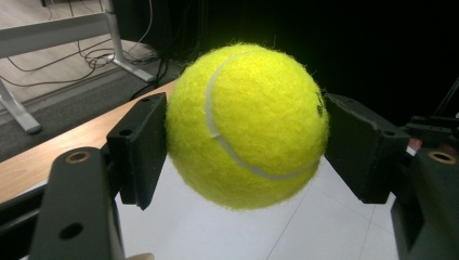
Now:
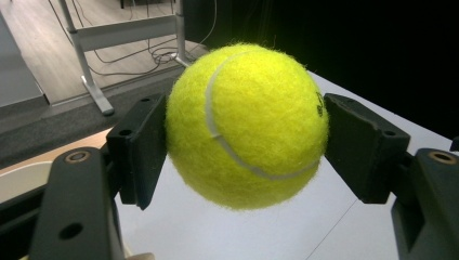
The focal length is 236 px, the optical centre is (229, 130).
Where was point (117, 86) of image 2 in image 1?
[44, 97]
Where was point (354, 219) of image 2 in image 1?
[294, 237]
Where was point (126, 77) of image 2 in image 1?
[55, 86]
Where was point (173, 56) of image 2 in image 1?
[110, 59]
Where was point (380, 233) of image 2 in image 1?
[322, 249]
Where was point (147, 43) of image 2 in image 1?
[77, 46]
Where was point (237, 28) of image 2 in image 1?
[176, 24]
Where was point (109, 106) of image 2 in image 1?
[35, 123]
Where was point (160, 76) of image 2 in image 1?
[97, 82]
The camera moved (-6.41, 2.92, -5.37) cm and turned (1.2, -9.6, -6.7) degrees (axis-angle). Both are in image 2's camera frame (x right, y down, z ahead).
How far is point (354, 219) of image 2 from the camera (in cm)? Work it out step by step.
Match in image 1: (294, 237)
Lens distortion: small
Corrected for the turn = (294, 237) rotated by (-1.2, 9.6, 6.7) degrees = (325, 259)
Parallax in y = 259 - 219 = 40 px
Pixels from centre = 259 - 130 = 129 px
Depth = (focal length * move down - pixels from centre * move ahead) / parallax = (236 * 2.92 - 129 * (-5.37)) / 40 = (689.12 - (-692.73)) / 40 = 1381.85 / 40 = 34.5 cm
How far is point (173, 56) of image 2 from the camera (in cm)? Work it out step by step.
Match in image 1: (110, 59)
Lens distortion: small
Corrected for the turn = (110, 59) rotated by (-1.2, 9.6, 6.7) degrees = (165, 58)
Parallax in x = 165 - 173 = -8 px, too small to triangulate
Depth by eye: about 214.9 cm
